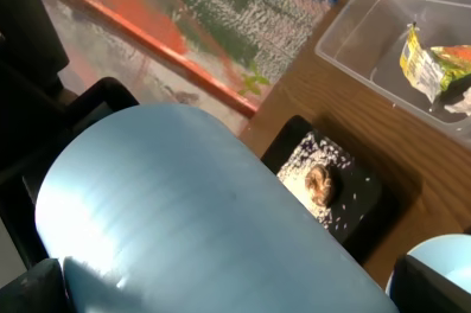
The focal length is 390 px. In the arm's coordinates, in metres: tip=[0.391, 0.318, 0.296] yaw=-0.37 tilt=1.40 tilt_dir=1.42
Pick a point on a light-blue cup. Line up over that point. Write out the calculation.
Light-blue cup: pixel (210, 276)
Going straight down, the gripper lands at: (231, 290)
Error right in the picture ≈ 0.010 m (measured parallel to the ground, though from here the point appears left of the landing spot)
Error up in the picture ≈ -0.006 m (measured parallel to the ground, though from here the point appears above the landing spot)
Picture right, in the arm's axes = (cos(yaw), sin(yaw)) = (cos(-0.37), sin(-0.37)) = (0.932, -0.362)
Picture up, in the arm's axes = (-sin(yaw), cos(yaw)) = (0.362, 0.932)
Move = error right · picture right + error up · picture up = 0.010 · (0.932, -0.362) + (-0.006) · (0.362, 0.932) = (0.007, -0.009) m
Goal = tip + move = (0.391, 0.318) + (0.007, -0.009) = (0.398, 0.309) m
Length of the move = √(0.007² + (-0.009)²) = 0.011 m
Lined up to begin with (within 0.02 m)? 0.011 < 0.02, so yes
